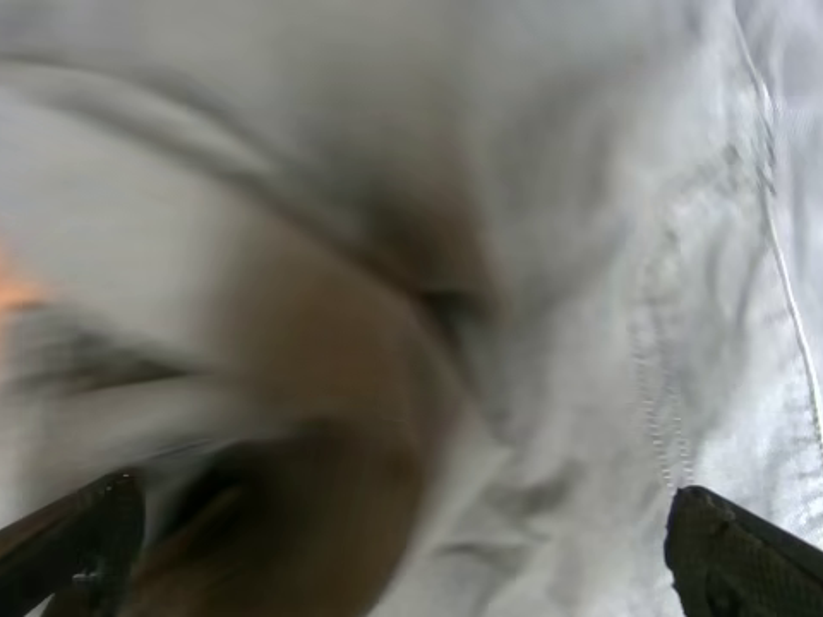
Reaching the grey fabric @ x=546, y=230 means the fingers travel 3.9cm to the right, 2.3cm up and 8.0cm forward.
